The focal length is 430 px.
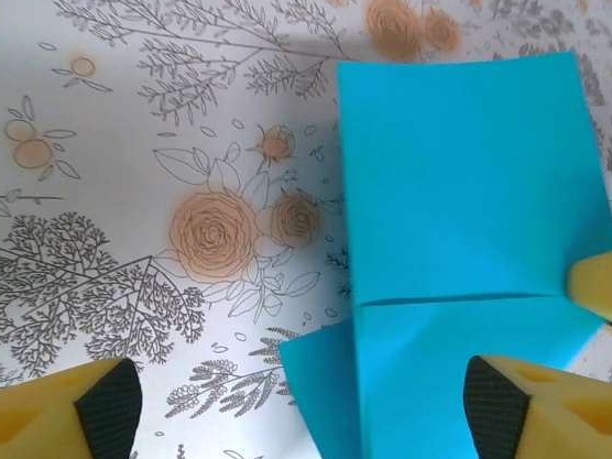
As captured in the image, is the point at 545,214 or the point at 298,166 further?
the point at 298,166

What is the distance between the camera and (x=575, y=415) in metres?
0.069

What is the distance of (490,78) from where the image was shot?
0.173 m

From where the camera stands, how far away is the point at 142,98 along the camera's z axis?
0.184m

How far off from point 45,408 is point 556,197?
174 millimetres

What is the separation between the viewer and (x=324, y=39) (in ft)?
0.773

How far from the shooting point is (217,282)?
18.8cm

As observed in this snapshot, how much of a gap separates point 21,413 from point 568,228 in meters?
0.176

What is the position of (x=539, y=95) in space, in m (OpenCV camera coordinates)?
(0.094, -0.054, 0.173)

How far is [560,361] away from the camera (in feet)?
0.508

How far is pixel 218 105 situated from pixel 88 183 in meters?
0.069

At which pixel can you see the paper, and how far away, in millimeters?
[466,197], 162 millimeters

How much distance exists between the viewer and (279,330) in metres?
0.199

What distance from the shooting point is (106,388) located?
3.15 inches

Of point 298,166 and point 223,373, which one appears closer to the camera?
point 223,373

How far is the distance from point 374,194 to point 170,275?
0.091m

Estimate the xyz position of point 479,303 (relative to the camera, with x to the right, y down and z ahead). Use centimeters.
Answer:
(6.3, 2.7, 15.7)

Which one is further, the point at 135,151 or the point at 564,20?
the point at 564,20
